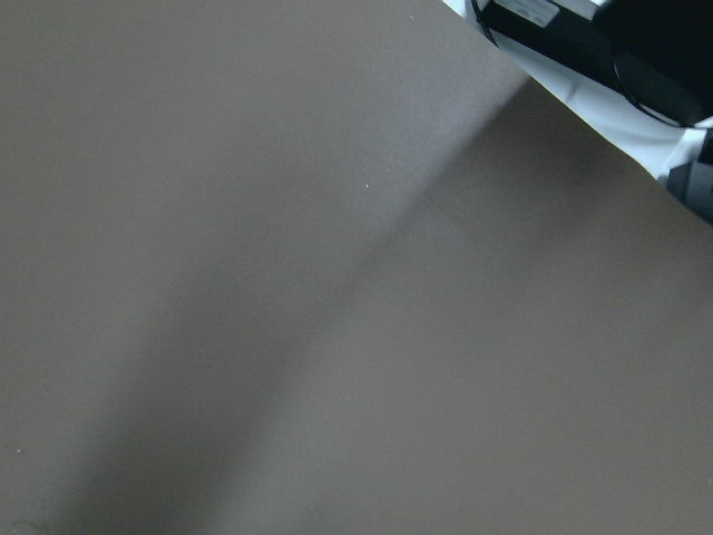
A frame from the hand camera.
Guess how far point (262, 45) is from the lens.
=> ~350 mm
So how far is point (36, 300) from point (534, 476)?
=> ~346 mm
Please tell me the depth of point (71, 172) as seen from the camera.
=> ~332 mm
